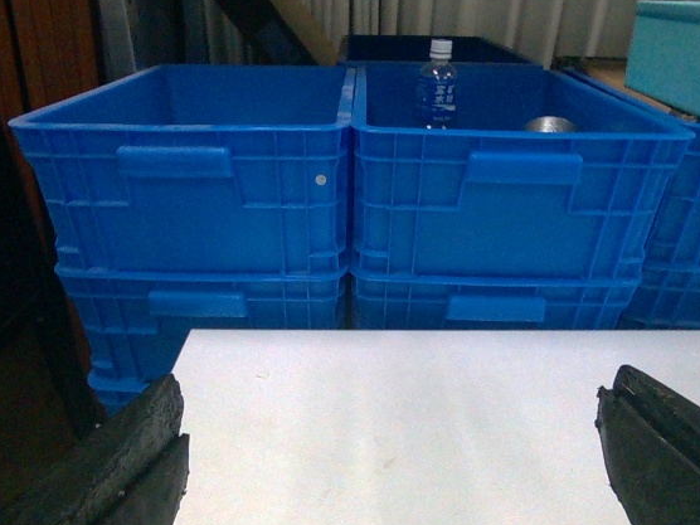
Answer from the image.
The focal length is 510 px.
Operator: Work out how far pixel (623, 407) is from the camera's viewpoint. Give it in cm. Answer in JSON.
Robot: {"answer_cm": 9.4}
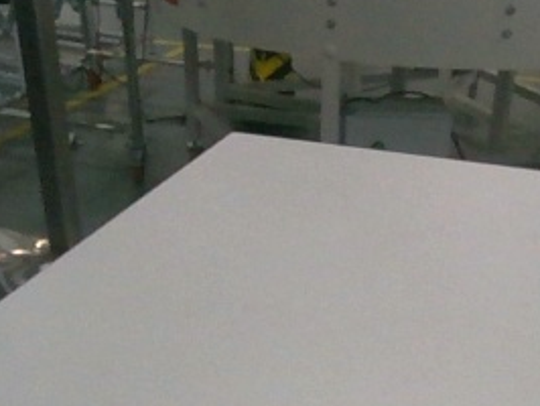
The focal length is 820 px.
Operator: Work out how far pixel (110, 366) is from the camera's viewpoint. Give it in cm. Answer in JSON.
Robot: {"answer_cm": 57.6}
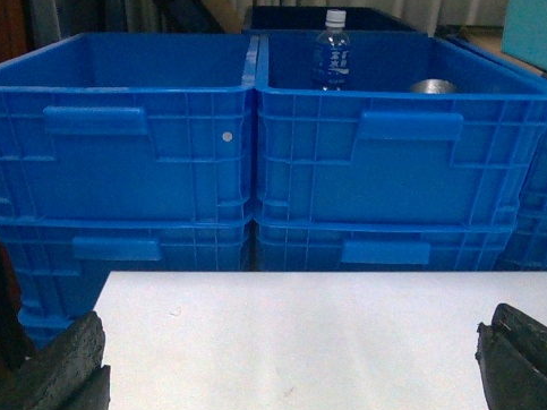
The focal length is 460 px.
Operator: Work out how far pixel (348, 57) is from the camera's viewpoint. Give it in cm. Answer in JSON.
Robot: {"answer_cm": 78.4}
